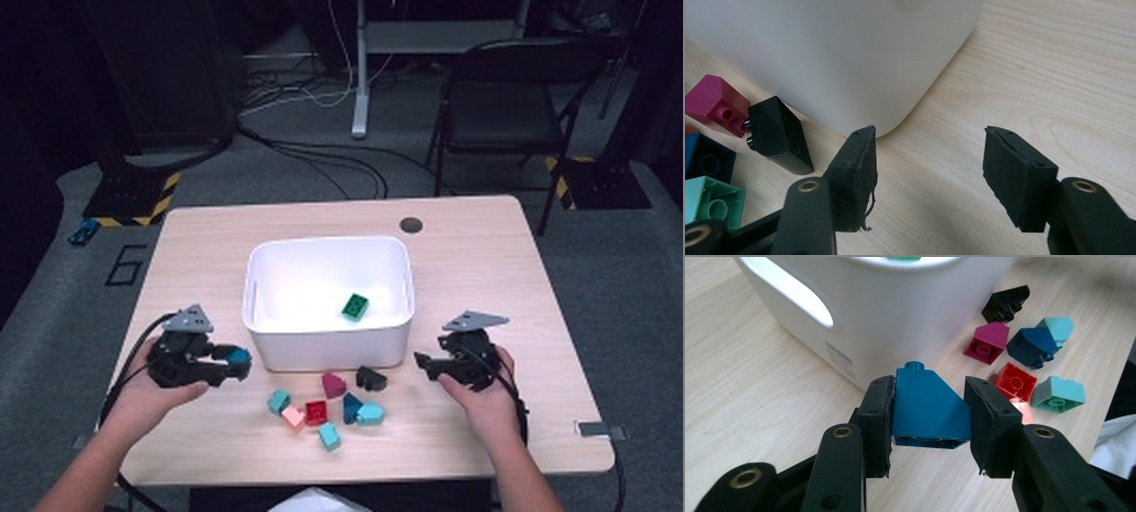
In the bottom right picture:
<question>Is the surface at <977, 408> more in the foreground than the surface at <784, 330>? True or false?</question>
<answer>True.</answer>
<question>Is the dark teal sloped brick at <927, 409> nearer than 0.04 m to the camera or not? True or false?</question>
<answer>False.</answer>
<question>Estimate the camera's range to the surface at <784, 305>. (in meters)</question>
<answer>0.16 m.</answer>
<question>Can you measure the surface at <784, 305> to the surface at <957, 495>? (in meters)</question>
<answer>0.20 m.</answer>
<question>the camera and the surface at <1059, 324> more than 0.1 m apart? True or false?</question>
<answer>True.</answer>
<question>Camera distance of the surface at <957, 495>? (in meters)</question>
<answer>0.19 m.</answer>
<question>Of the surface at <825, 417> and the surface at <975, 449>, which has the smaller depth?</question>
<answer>The surface at <975, 449>.</answer>
